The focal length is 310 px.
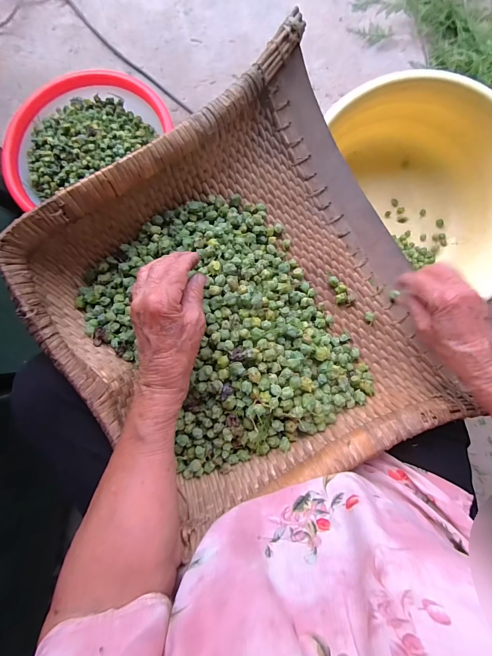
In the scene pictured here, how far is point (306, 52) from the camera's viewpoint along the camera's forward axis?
0.74 metres

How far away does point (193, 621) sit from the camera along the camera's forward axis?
21.9 centimetres

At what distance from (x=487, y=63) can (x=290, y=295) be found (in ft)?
2.71

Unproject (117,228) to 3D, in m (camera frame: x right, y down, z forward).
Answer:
(-0.155, -0.122, 0.364)

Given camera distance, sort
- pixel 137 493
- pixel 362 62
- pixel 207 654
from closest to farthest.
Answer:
1. pixel 207 654
2. pixel 137 493
3. pixel 362 62

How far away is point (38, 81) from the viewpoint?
29.28 inches

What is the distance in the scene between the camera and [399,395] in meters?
0.39

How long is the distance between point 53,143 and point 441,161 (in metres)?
0.85

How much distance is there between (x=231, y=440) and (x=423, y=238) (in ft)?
2.17

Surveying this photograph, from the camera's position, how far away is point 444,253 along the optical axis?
0.73 meters

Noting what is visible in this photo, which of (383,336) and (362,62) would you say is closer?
(383,336)

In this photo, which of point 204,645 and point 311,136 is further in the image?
point 311,136

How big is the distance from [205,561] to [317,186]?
431 mm

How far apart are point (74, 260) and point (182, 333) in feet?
0.64

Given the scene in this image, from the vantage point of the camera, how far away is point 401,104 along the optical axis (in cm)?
58.3

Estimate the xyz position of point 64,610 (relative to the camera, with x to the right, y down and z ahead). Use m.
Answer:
(-0.137, 0.210, 0.246)

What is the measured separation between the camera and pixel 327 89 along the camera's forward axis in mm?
740

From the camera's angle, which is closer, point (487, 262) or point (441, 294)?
point (441, 294)

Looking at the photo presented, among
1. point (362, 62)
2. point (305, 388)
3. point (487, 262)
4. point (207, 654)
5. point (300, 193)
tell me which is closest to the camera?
point (207, 654)

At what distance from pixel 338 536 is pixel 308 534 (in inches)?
0.97

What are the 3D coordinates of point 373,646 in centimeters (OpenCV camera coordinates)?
(7.7, 19.1, 20.1)

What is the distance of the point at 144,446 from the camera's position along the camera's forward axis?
271 mm

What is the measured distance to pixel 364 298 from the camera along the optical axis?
42.4cm
